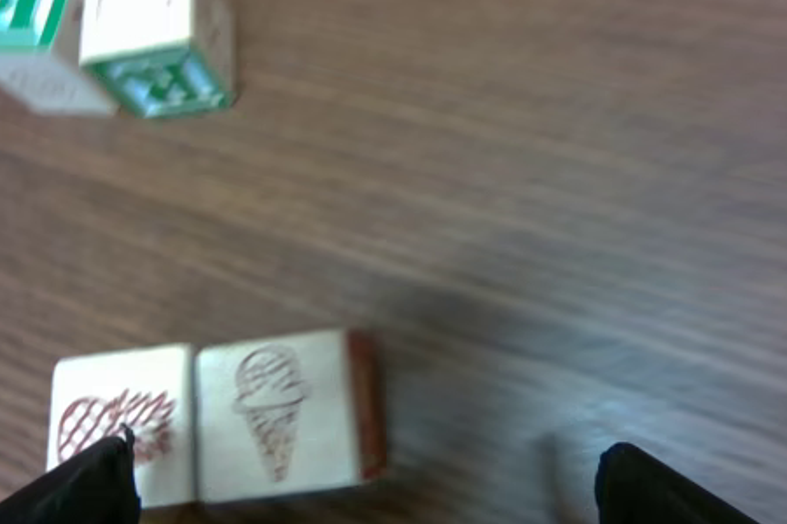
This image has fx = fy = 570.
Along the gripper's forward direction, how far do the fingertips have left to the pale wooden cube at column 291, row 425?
1.3cm
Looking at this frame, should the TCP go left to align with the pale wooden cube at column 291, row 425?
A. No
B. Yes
B
